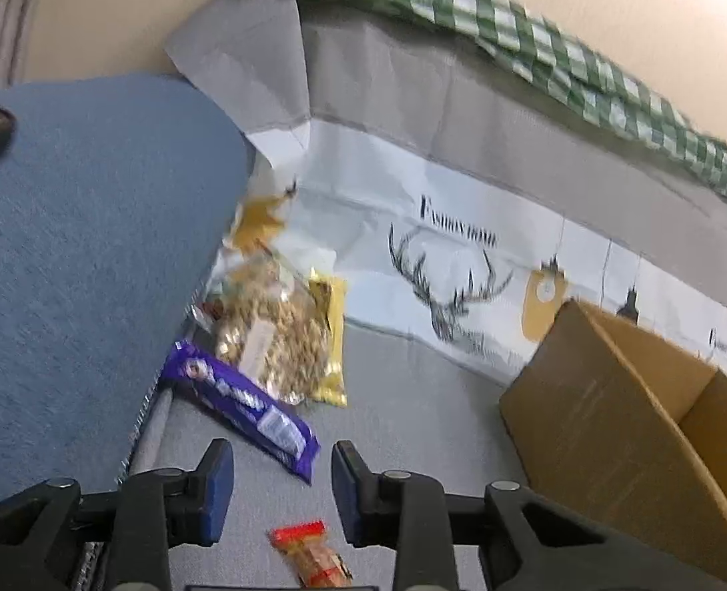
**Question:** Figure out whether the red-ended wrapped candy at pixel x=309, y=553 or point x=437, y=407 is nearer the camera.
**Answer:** the red-ended wrapped candy at pixel x=309, y=553

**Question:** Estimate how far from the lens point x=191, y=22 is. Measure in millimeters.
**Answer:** approximately 506 mm

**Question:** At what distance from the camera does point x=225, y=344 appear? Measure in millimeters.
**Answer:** approximately 315 mm

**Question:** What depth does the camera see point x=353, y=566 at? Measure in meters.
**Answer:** approximately 0.24 m

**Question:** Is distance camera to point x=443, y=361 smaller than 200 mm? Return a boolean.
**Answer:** false

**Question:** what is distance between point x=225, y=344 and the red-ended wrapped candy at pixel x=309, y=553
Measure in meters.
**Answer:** approximately 0.15 m

